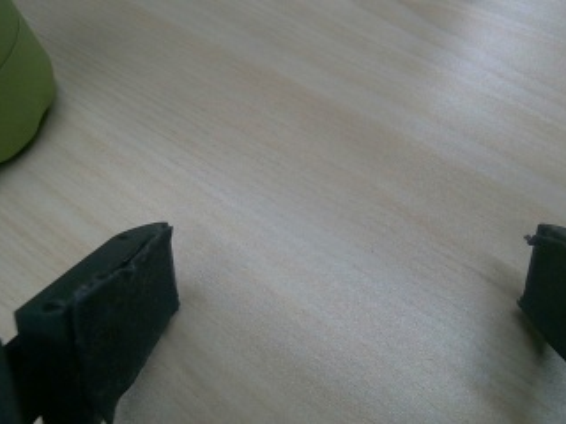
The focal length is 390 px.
the spot at pixel (108, 36) to the spot at pixel (310, 216) depth separation - 4.1 centimetres.
the spot at pixel (264, 145)/the spot at pixel (198, 370) farther from lens - The spot at pixel (264, 145).
camera depth of the spot at pixel (138, 184) - 12.0 centimetres.
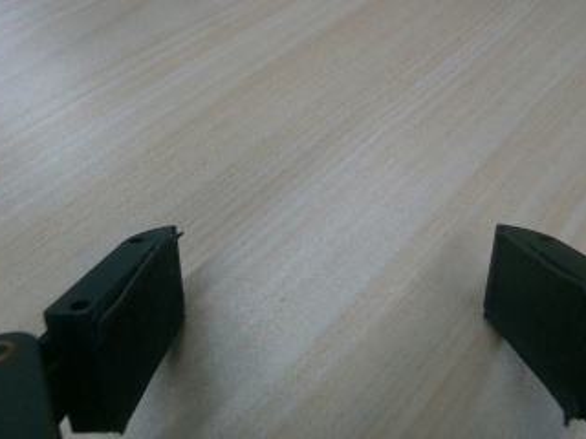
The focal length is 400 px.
the spot at pixel (149, 189)/the spot at pixel (539, 70) farther from lens - The spot at pixel (539, 70).
camera depth of the spot at pixel (288, 119) - 13.5 centimetres.
